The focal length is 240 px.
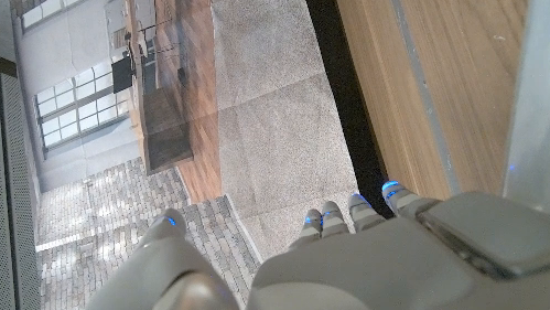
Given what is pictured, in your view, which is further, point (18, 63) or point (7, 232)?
point (7, 232)

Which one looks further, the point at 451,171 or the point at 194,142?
the point at 194,142

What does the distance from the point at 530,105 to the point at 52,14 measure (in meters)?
0.990

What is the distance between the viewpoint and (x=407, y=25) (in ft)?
0.847

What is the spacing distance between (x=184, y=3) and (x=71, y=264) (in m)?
0.630

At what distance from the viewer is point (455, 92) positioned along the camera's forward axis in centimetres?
20.3

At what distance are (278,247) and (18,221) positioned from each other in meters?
1.380

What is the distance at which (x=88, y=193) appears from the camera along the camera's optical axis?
0.571m

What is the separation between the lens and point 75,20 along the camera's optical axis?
66.5 cm

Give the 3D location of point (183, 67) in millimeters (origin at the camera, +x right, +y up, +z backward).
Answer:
(-210, 181, -567)

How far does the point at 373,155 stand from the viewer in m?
0.495

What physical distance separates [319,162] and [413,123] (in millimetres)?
195

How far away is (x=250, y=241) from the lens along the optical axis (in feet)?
1.540

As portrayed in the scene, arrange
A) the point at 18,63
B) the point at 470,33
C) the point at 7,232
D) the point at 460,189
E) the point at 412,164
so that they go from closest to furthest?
the point at 470,33
the point at 460,189
the point at 412,164
the point at 18,63
the point at 7,232

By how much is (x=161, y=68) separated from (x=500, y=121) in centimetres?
60.8

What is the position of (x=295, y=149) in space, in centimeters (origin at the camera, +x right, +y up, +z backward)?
(4.0, 0.8, -48.0)

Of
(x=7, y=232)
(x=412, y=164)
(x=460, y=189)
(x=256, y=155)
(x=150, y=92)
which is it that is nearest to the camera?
(x=460, y=189)

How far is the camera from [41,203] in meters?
0.599

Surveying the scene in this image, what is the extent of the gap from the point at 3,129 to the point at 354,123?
162.0cm

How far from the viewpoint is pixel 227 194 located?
49.5cm

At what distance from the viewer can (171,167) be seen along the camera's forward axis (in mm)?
533

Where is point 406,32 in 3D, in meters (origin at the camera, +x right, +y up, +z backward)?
(0.135, 0.115, -0.266)

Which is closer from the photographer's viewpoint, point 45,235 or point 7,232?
point 45,235
